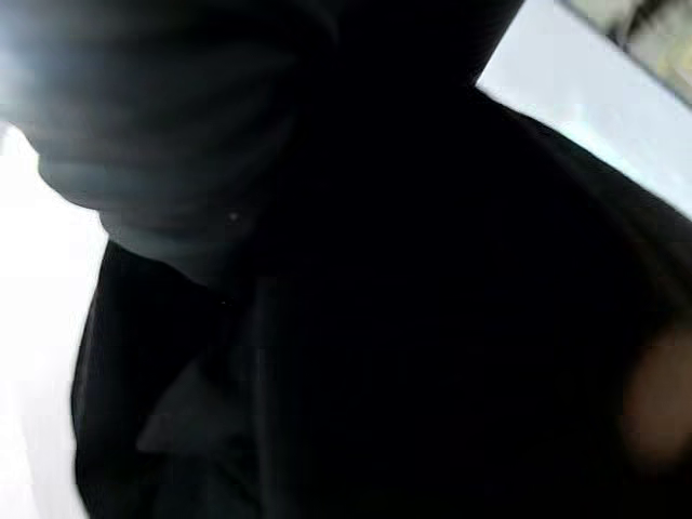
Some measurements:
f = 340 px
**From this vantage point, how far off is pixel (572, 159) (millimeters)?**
90 millimetres

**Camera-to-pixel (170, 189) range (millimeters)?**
71 millimetres

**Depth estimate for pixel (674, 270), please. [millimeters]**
76 millimetres

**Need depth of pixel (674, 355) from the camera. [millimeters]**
67 millimetres

